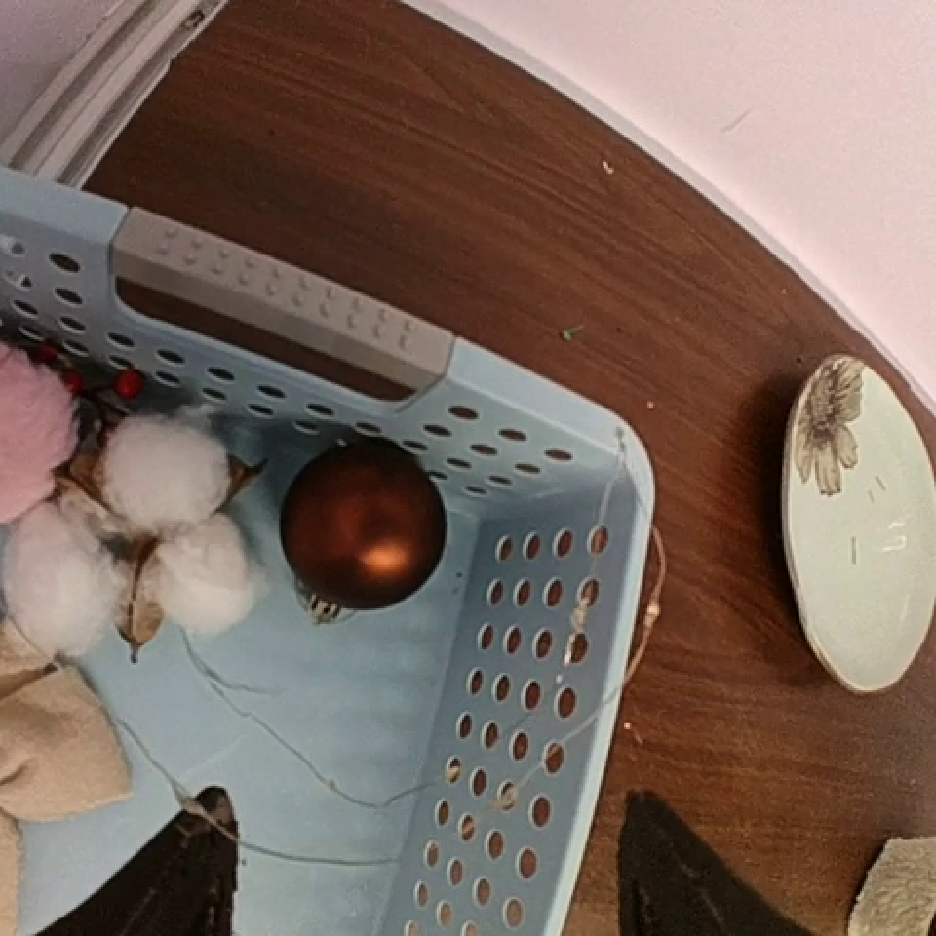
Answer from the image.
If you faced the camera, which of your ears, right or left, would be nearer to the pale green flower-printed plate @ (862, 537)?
left

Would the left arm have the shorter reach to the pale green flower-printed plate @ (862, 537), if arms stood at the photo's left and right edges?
no

